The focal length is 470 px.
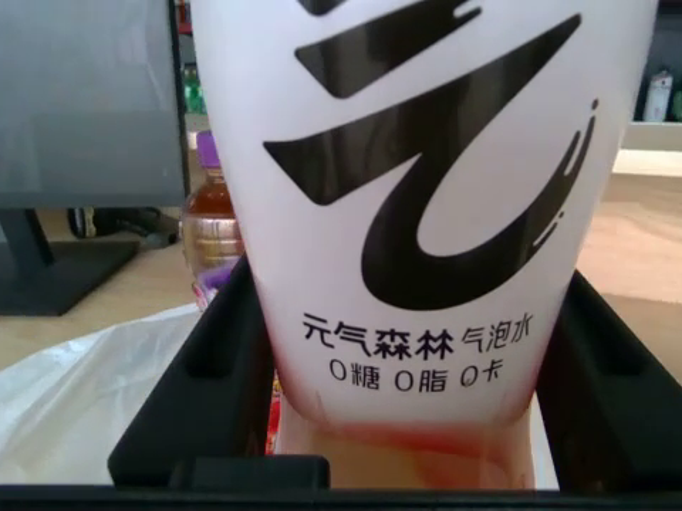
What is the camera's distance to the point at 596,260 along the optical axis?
47.2cm

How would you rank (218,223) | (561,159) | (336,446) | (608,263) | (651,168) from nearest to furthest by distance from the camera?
(561,159) → (336,446) → (218,223) → (651,168) → (608,263)

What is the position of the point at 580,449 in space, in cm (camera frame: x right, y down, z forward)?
(4.1, 3.4, 7.7)

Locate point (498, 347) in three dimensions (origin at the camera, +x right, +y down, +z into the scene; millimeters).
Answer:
(26, 15, 74)

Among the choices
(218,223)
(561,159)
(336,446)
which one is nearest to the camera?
(561,159)

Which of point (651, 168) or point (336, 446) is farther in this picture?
point (651, 168)

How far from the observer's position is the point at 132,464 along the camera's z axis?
6.6 centimetres

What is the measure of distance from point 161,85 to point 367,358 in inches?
19.02

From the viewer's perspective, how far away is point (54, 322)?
1.701 feet

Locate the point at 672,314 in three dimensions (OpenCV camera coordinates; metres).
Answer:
(0.328, 0.059, 0.436)

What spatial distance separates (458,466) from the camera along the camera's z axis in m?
0.090

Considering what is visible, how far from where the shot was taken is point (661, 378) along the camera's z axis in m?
0.074

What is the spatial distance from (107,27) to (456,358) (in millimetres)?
534

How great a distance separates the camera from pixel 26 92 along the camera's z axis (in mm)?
504

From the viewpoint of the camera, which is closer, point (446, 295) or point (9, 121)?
point (446, 295)

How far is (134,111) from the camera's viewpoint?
488 mm

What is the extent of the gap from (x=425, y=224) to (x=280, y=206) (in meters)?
0.020

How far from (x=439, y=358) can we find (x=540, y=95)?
0.041 metres

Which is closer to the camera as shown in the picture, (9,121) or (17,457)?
(17,457)

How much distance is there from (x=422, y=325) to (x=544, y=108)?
0.034m

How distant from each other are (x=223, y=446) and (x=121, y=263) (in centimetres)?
61.1

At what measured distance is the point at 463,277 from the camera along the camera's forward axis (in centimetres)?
6.4

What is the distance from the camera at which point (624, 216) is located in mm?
440
